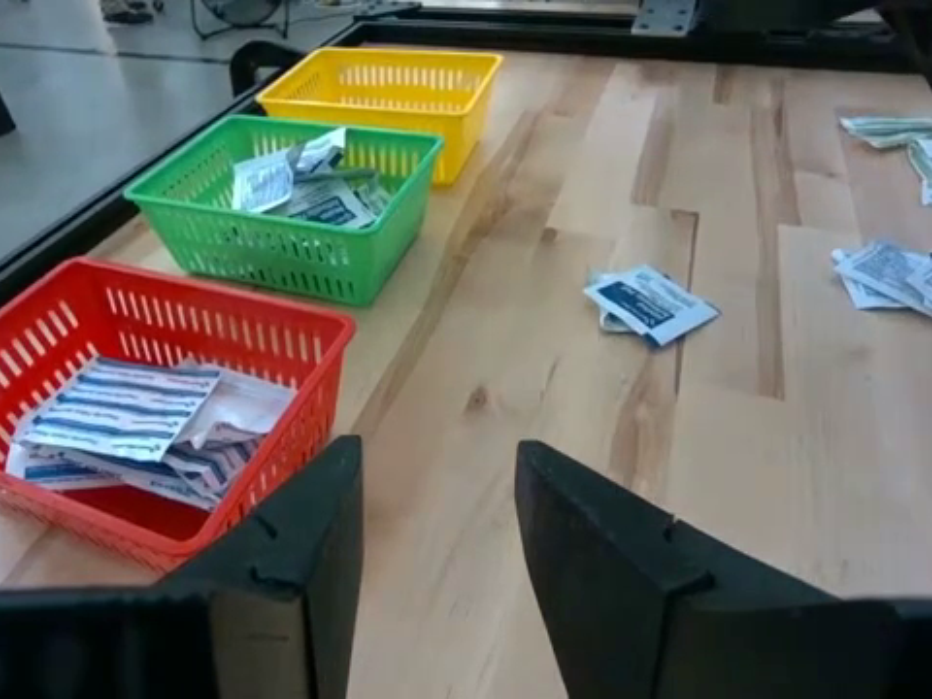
Q1. In an unaltered print of this photo, which half, left or right, should you tell a friend to check for the part of the red basket seen at 117,311?
A1. left

Q2. If the robot turns its camera a little to the left, does the red basket seen at 117,311 move toward the middle of the view?
A2. yes

